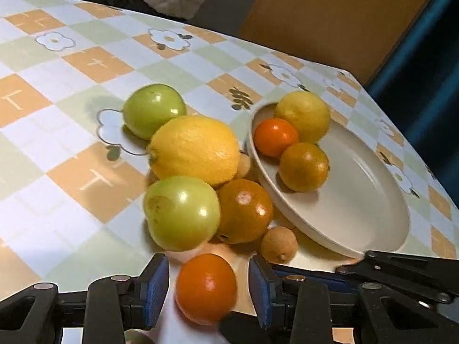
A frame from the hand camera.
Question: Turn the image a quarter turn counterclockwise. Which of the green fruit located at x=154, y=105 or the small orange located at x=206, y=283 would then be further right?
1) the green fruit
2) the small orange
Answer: 2

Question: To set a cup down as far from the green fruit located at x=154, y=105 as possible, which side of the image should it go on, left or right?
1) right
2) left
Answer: 1

